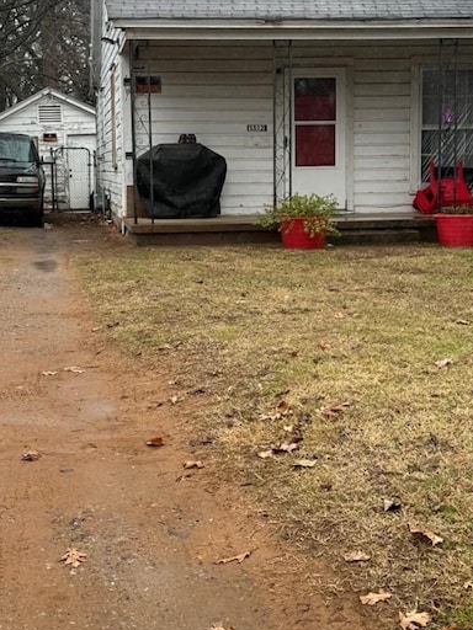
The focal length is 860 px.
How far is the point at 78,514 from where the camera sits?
3316 mm

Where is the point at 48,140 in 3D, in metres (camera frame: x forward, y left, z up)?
(25.62, 5.63, 5.23)

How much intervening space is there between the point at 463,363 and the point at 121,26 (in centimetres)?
758

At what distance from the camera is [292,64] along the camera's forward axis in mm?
12528

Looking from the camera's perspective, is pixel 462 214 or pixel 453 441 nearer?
pixel 453 441

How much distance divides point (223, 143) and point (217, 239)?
5.76 ft

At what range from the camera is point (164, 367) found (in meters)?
5.35

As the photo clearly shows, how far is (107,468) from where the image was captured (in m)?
3.78

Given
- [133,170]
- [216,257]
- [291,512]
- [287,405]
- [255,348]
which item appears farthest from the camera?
[133,170]

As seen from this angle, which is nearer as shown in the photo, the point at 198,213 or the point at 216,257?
the point at 216,257

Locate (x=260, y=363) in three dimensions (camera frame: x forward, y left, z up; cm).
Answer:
(518, -14, -29)

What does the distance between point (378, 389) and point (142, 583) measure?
2.07m

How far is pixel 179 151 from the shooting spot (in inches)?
479

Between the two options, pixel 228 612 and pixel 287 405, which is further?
pixel 287 405

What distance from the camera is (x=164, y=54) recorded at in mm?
12276

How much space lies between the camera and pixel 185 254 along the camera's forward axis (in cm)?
1066

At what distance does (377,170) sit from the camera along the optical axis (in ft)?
42.8

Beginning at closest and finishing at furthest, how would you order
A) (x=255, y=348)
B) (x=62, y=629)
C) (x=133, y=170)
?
(x=62, y=629)
(x=255, y=348)
(x=133, y=170)

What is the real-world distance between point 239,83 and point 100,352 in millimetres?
7677

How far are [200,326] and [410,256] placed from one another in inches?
186

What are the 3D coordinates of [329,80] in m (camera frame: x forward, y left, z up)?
(12.80, -1.38, 3.50)

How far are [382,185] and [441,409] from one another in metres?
9.30

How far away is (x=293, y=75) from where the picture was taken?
41.5 feet
